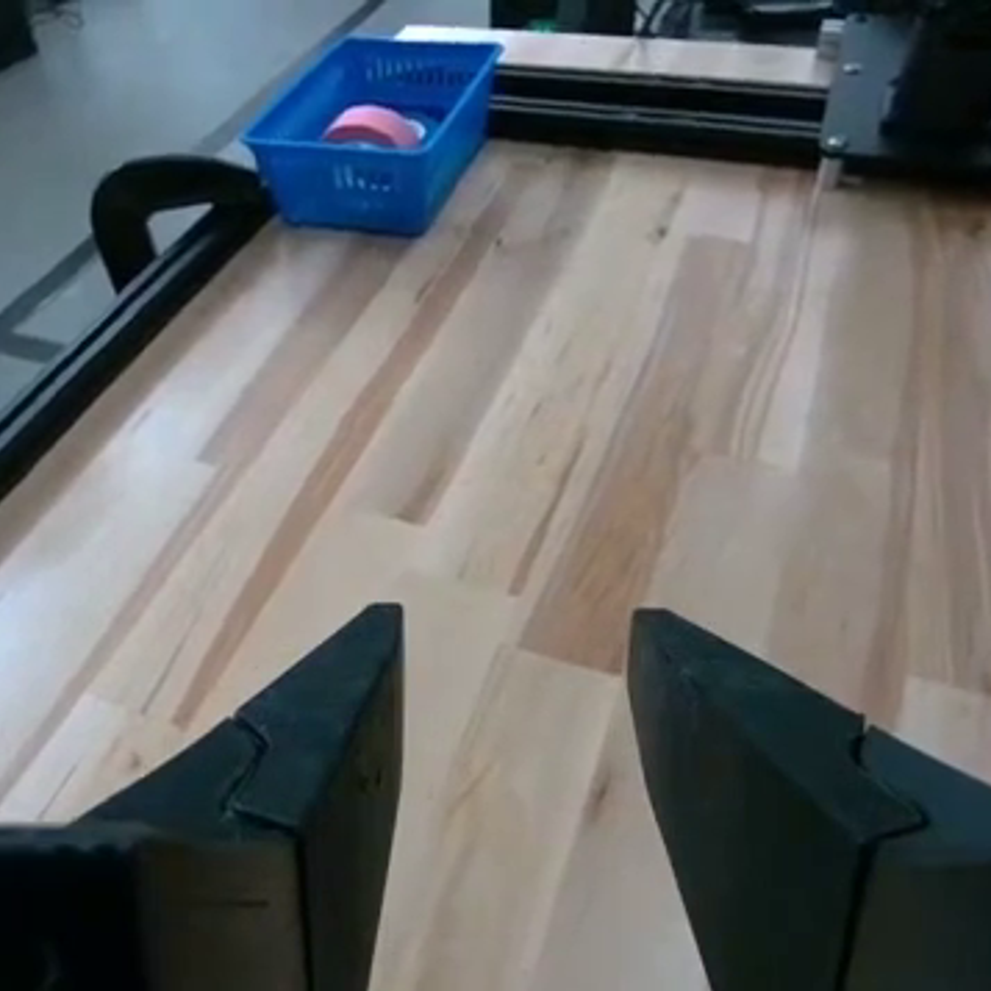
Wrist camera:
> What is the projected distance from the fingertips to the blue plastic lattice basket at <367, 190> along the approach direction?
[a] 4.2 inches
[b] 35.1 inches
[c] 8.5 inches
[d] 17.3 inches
[d] 17.3 inches
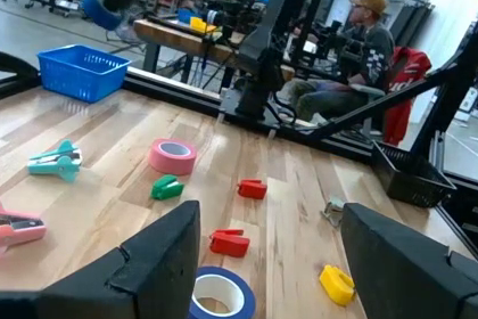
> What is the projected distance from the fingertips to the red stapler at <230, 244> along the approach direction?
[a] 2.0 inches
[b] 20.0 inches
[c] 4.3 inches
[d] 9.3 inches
[d] 9.3 inches
